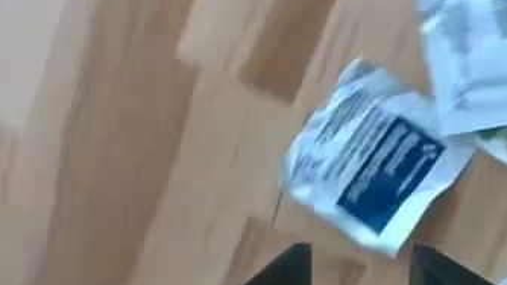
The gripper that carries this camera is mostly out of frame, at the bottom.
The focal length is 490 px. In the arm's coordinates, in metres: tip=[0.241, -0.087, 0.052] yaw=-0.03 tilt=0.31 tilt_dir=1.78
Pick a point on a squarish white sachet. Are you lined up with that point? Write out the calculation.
Squarish white sachet: at (378, 165)
Spot straight below the gripper: (361, 240)
Error right in the picture ~ 0.005 m
Error up in the picture ~ 0.024 m
Picture right, in the arm's axes = (cos(yaw), sin(yaw)) = (cos(-0.03), sin(-0.03)) = (1.000, -0.030)
Picture up, in the arm's axes = (-sin(yaw), cos(yaw)) = (0.030, 1.000)
Move = error right * picture right + error up * picture up = 0.005 * (1.000, -0.030) + 0.024 * (0.030, 1.000) = (0.006, 0.024) m
New position = tip + move = (0.241, -0.087) + (0.006, 0.024) = (0.247, -0.063) m
Distance to move = sqrt(0.006**2 + 0.024**2) = 0.025 m
Lined up (within 0.02 m)? 0.025 >= 0.02, so no
